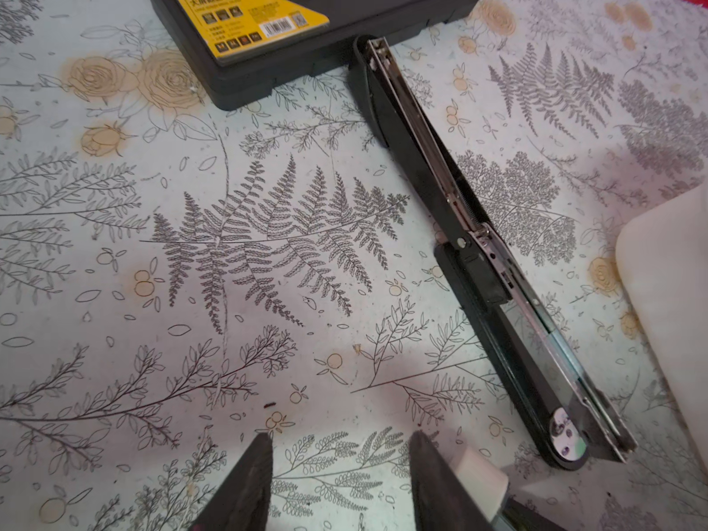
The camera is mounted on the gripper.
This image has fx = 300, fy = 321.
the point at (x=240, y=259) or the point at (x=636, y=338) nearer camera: The point at (x=240, y=259).
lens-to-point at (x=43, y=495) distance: 11.8 centimeters.
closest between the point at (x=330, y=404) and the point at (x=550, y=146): The point at (x=330, y=404).
